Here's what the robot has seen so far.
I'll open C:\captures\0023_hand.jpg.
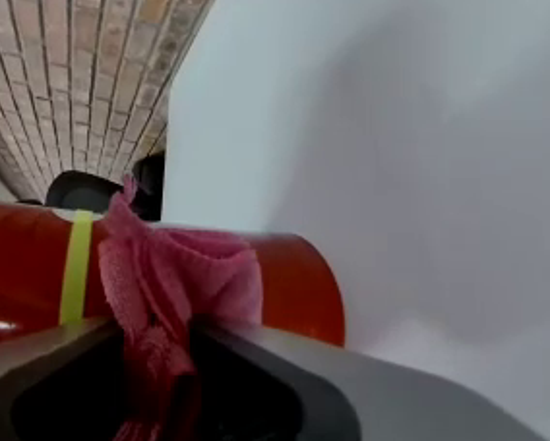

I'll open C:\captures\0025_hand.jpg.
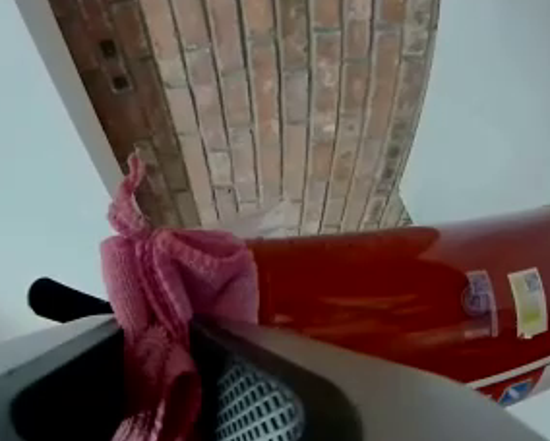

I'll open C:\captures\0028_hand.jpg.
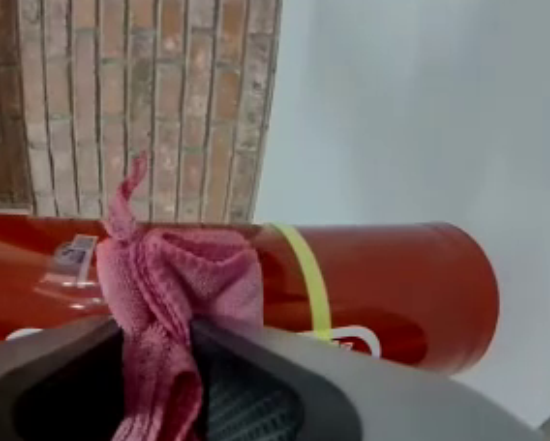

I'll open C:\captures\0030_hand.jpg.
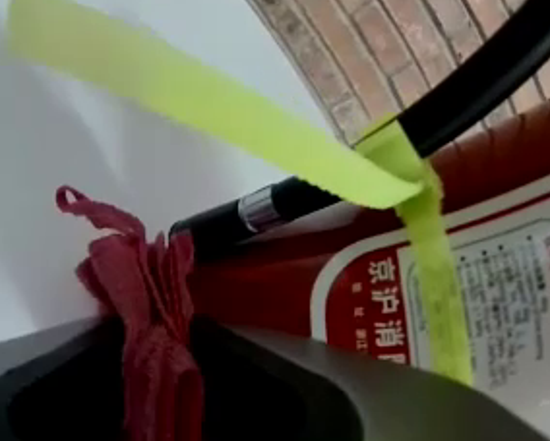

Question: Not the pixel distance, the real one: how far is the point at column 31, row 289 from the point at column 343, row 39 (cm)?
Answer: 55.8 cm

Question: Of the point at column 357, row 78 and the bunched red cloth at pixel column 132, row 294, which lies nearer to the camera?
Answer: The bunched red cloth at pixel column 132, row 294

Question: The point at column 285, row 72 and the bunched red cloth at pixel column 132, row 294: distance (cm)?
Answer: 48.4 cm

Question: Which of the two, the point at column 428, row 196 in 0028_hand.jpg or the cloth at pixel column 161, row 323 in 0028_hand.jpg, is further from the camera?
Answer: The point at column 428, row 196 in 0028_hand.jpg

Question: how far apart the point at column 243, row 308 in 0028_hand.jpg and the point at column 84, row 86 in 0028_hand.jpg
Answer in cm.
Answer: 57.5 cm

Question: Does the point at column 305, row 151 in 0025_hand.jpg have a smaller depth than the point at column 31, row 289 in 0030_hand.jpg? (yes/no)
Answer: No

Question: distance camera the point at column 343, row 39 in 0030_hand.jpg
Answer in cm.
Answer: 47.2 cm

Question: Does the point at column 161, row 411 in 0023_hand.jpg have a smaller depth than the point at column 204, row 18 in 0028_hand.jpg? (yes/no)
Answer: Yes

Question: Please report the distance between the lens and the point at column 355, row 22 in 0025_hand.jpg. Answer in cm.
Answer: 47.2 cm

